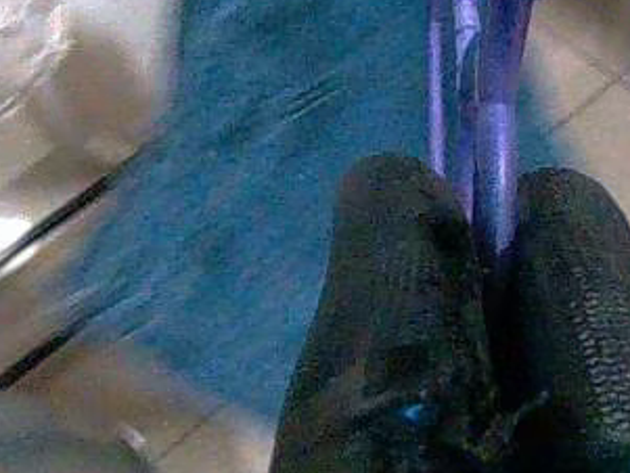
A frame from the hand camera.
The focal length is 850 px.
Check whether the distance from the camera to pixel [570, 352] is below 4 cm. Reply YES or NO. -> NO
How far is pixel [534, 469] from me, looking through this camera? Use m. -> Roughly 0.062 m
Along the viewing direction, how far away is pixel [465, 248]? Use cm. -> Roughly 7.6 cm
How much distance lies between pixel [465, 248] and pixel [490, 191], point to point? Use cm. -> Roughly 0.8 cm
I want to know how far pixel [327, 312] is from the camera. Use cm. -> Roughly 7.1 cm
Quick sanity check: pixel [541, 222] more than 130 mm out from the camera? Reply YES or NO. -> NO
